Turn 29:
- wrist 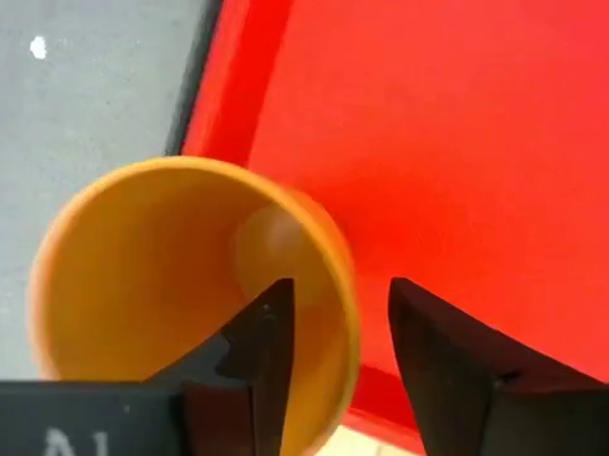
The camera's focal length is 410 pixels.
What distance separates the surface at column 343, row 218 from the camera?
18.3 centimetres.
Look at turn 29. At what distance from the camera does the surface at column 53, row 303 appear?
8.9 centimetres.
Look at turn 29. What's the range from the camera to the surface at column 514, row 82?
16.4 centimetres.
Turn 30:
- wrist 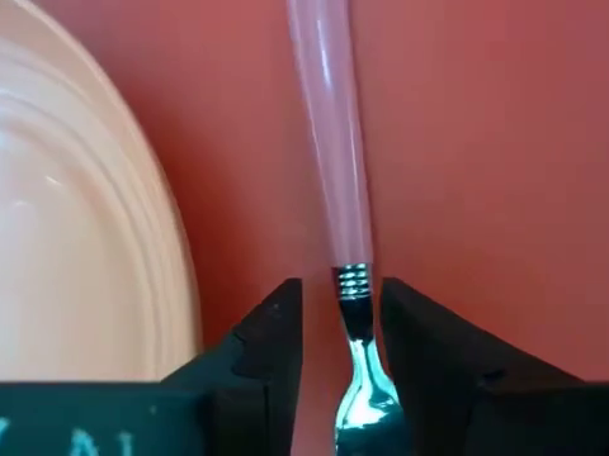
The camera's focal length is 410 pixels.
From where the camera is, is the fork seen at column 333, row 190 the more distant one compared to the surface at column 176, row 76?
No.
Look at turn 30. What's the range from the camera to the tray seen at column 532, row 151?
11.4 centimetres.
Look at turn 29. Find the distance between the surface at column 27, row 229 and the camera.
22.2 centimetres.
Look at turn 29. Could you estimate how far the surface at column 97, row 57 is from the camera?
20.1 centimetres.
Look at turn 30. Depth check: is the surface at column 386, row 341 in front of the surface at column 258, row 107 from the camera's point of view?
Yes.
